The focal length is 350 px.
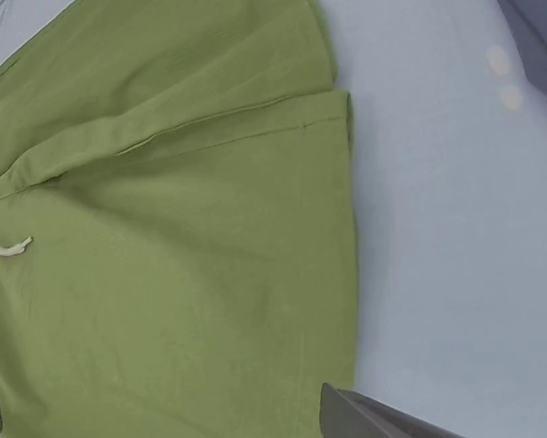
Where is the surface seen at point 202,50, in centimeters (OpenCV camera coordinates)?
(-3.8, -10.3, 19.6)

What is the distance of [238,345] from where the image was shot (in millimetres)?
150

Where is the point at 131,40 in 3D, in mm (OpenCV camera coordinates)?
(-96, -134, 222)

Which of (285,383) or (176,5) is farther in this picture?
(176,5)

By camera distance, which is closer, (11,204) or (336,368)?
(336,368)

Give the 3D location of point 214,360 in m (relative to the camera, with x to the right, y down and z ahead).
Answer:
(-0.025, 0.065, 0.152)

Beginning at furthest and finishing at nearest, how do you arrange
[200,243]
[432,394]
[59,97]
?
[59,97], [200,243], [432,394]

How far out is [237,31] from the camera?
19.3cm

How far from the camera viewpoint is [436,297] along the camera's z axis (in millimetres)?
135

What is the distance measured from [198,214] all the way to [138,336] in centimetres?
7.4

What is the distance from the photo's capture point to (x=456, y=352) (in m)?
0.128

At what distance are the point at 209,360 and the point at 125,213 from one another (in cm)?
9.6

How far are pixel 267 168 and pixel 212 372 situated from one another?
97 millimetres

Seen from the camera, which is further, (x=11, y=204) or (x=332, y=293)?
(x=11, y=204)

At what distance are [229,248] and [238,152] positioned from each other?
0.153 ft

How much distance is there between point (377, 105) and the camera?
0.531 feet

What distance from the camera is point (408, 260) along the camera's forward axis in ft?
0.468

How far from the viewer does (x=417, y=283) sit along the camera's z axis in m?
0.139

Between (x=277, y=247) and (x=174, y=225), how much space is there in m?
0.057

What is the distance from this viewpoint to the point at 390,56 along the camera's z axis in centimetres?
16.4

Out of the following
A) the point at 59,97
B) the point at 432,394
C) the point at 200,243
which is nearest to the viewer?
the point at 432,394

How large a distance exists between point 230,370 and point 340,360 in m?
0.049

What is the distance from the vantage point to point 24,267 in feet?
0.726
